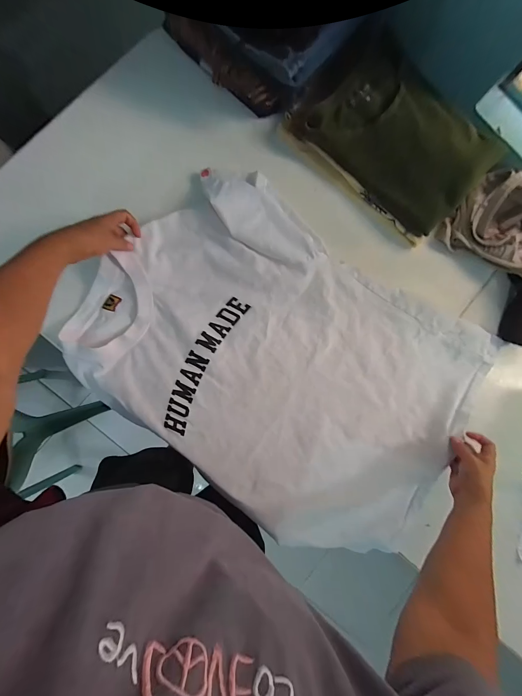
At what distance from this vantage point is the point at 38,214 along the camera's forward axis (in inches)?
19.63

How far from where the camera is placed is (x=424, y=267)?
53.6 cm

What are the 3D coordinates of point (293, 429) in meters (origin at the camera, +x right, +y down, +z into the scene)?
(0.060, 0.148, 0.506)

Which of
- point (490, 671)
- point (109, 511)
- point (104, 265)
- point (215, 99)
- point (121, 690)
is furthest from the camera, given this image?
point (215, 99)

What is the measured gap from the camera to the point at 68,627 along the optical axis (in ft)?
0.474

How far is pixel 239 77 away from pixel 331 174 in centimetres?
22.2

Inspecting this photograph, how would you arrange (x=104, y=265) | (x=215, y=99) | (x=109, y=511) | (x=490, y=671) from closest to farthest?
1. (x=109, y=511)
2. (x=490, y=671)
3. (x=104, y=265)
4. (x=215, y=99)

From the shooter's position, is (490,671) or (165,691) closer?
(165,691)

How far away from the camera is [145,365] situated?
48.8 centimetres

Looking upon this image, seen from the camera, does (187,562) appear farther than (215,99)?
No

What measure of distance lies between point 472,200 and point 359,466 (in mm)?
543

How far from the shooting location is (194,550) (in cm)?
26.3

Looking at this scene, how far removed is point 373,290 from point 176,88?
0.517 metres

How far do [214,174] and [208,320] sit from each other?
25.8 centimetres

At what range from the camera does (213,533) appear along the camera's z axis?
0.303 metres

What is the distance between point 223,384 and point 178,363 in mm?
87

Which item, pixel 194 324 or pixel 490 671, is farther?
pixel 194 324

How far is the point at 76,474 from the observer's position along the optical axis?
3.336 feet

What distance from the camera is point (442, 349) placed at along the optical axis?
1.758 ft

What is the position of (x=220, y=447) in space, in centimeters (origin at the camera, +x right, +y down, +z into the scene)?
(-7.0, 17.4, 48.7)

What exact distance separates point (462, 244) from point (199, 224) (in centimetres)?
49.3

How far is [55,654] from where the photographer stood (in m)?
0.132

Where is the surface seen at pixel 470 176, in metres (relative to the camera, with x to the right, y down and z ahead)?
(0.358, -0.293, 0.475)
